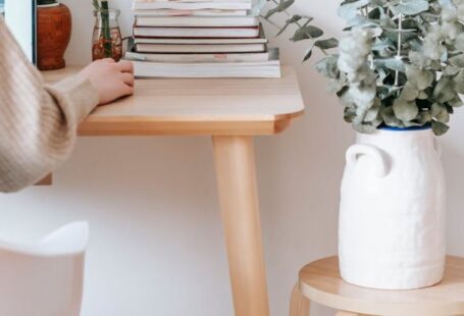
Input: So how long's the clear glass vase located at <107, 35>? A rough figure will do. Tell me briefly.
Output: Probably 0.1 metres.
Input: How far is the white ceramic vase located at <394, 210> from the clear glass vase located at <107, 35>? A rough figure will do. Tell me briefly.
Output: Straight line: 0.7 metres.
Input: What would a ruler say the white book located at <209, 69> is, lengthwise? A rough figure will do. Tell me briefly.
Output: 0.3 metres, roughly.
